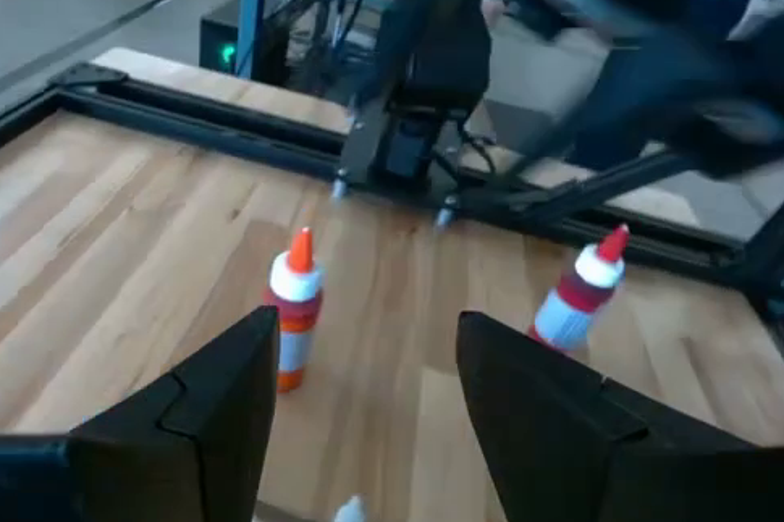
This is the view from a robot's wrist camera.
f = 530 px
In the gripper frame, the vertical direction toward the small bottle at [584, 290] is down.
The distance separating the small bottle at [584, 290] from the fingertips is 29 centimeters.
